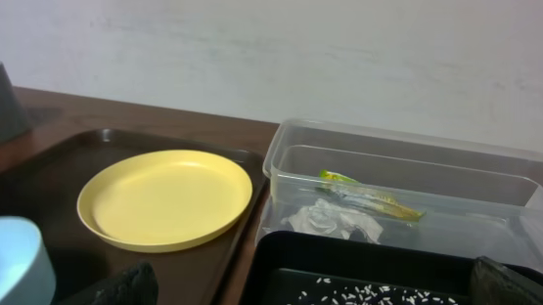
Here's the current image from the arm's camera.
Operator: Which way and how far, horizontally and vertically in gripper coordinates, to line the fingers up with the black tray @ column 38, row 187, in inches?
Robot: 12.7 inches left, 4.0 inches down
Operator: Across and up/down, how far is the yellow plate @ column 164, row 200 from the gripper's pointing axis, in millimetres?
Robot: 170 millimetres left, 116 millimetres down
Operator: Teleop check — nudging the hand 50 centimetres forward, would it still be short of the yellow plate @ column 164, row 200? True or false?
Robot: false
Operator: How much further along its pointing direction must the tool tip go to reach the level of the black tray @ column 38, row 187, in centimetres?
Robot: 26.0 centimetres
